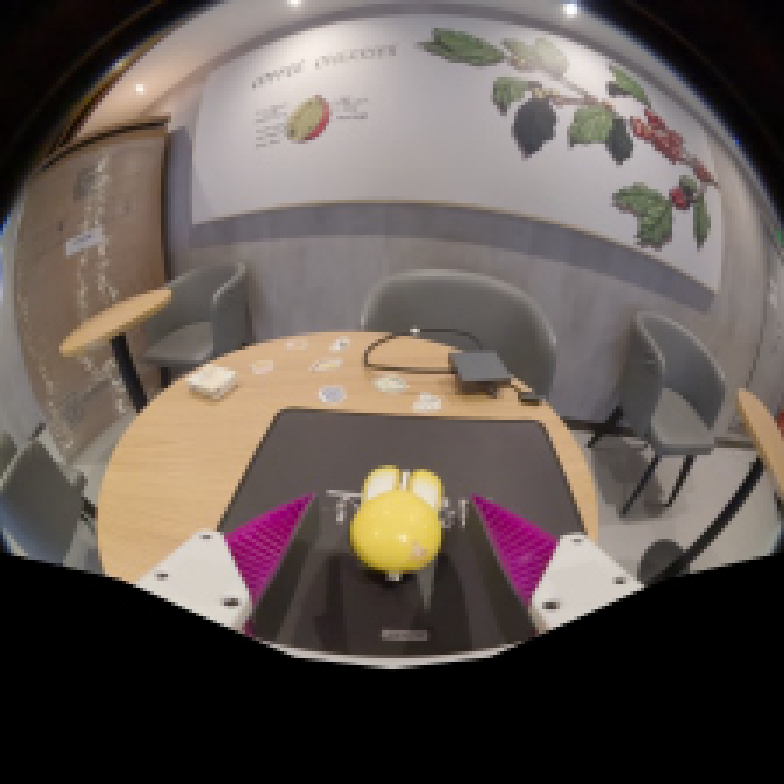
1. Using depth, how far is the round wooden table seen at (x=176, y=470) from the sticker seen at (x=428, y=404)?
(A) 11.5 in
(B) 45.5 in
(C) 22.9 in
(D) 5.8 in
A
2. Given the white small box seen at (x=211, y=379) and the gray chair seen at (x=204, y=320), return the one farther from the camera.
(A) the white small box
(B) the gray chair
B
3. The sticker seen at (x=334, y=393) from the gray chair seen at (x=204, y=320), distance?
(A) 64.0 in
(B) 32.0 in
A
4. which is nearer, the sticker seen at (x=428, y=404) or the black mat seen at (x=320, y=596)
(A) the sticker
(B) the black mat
B
